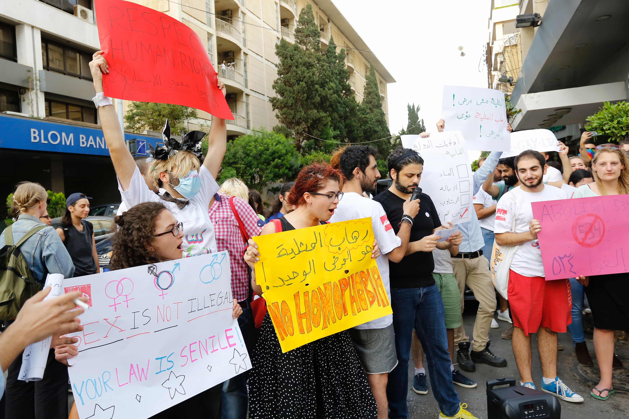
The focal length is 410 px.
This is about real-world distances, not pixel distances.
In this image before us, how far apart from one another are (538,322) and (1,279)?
421 centimetres

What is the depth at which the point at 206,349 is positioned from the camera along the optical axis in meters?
2.16

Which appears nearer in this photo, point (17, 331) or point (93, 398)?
point (17, 331)

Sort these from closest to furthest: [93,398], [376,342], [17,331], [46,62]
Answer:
[17,331] < [93,398] < [376,342] < [46,62]

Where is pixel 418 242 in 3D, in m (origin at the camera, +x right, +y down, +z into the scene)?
(0.77, 0.24, 3.00)

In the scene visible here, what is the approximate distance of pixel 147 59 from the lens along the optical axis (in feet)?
8.11

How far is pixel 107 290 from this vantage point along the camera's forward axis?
1.83 m

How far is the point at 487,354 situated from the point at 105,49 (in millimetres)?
4483

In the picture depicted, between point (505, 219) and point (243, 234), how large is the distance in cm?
232

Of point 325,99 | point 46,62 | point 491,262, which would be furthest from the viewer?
point 325,99

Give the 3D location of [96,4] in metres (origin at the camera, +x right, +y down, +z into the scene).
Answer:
(-1.24, -1.17, 2.32)

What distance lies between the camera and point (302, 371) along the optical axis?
2.40 meters

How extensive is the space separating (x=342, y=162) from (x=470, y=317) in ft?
12.6

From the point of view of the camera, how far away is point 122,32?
2.38 meters

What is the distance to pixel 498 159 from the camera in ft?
14.3

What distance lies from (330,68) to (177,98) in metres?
33.0

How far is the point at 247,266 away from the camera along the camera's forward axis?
9.77 feet

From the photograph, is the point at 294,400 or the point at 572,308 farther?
the point at 572,308

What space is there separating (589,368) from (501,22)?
34.5m

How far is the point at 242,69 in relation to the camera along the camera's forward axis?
3180 centimetres

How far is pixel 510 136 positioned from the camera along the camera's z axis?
15.4 ft

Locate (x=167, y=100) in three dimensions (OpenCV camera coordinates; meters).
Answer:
(-0.90, -0.67, 2.50)

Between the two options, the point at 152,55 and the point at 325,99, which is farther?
the point at 325,99
